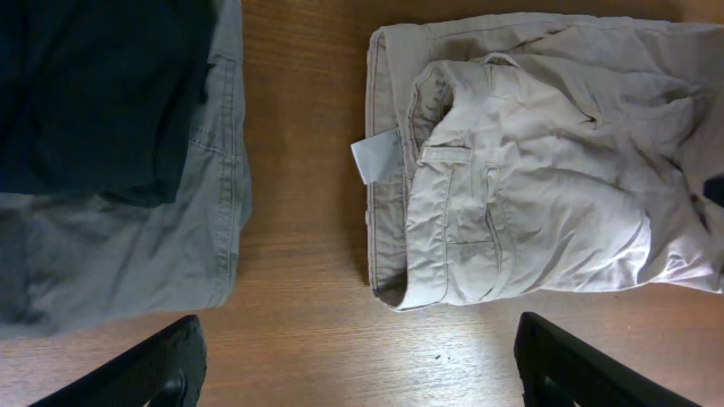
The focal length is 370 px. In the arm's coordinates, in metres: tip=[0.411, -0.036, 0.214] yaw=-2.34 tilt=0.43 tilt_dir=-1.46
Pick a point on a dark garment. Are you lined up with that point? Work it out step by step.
Dark garment: pixel (104, 57)
Going straight down, the gripper lands at: (286, 210)
Error right in the picture ≈ -0.098 m
Error up in the picture ≈ 0.094 m
Picture right, in the arm's axes = (cos(yaw), sin(yaw)) = (cos(-2.34), sin(-2.34)) = (-0.696, -0.718)
Picture up, in the arm's axes = (-sin(yaw), cos(yaw)) = (0.718, -0.696)
Move = error right × picture right + error up × picture up = -0.098 × (-0.696, -0.718) + 0.094 × (0.718, -0.696) = (0.136, 0.005) m
Target = tip + move = (0.411, -0.036) + (0.136, 0.005) = (0.547, -0.031) m
Distance to move = √(0.136² + 0.005²) = 0.136 m
Lined up (within 0.02 m)? 0.136 ≥ 0.02, so no
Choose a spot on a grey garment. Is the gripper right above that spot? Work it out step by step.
Grey garment: pixel (109, 260)
Going straight down, the gripper lands at: (286, 210)
Error right in the picture ≈ -0.111 m
Error up in the picture ≈ -0.019 m
Picture right, in the arm's axes = (cos(yaw), sin(yaw)) = (cos(-2.34), sin(-2.34)) = (-0.696, -0.718)
Picture up, in the arm's axes = (-sin(yaw), cos(yaw)) = (0.718, -0.696)
Move = error right × picture right + error up × picture up = -0.111 × (-0.696, -0.718) + (-0.019) × (0.718, -0.696) = (0.064, 0.093) m
Target = tip + move = (0.411, -0.036) + (0.064, 0.093) = (0.475, 0.057) m
Distance to move = √(0.064² + 0.093²) = 0.113 m
Lined up (within 0.02 m)? 0.113 ≥ 0.02, so no
